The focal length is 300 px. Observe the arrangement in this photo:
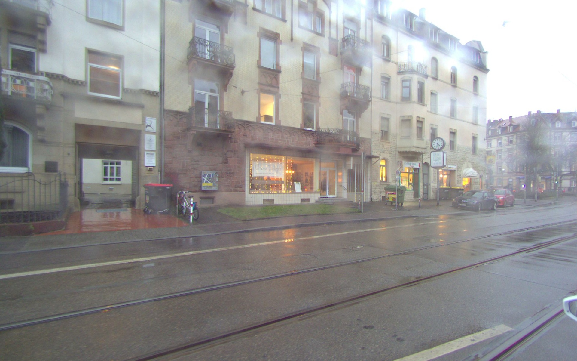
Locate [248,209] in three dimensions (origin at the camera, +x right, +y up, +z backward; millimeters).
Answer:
(-1921, -1168, -13315)

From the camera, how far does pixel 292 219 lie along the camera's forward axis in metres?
12.1

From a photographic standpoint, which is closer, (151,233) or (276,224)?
(151,233)

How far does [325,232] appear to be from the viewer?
941 centimetres

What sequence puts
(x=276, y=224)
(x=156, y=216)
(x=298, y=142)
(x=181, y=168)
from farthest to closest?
(x=298, y=142) > (x=181, y=168) > (x=156, y=216) > (x=276, y=224)

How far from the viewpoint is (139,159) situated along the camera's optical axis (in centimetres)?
1485

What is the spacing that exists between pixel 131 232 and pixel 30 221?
8.36ft

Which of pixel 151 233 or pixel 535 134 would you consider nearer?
pixel 151 233

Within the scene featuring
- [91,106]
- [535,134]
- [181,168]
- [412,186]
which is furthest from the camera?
[535,134]

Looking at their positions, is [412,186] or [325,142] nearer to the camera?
[325,142]

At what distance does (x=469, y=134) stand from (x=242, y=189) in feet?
97.8

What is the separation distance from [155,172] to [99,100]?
3991mm

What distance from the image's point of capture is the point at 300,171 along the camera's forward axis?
27507 millimetres

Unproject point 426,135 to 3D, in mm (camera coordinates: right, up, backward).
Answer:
(13635, 4508, -29723)

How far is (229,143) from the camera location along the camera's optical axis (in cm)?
1778

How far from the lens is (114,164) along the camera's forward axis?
34.4 metres

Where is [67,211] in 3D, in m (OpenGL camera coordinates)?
(-9.06, -1.12, -11.99)

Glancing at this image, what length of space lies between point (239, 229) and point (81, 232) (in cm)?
453

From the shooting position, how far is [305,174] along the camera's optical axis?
26940 mm

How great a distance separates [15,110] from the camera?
1216 centimetres

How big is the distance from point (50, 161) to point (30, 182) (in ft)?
3.64

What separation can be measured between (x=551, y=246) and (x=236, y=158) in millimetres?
14832

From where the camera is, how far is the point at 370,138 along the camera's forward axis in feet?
81.8
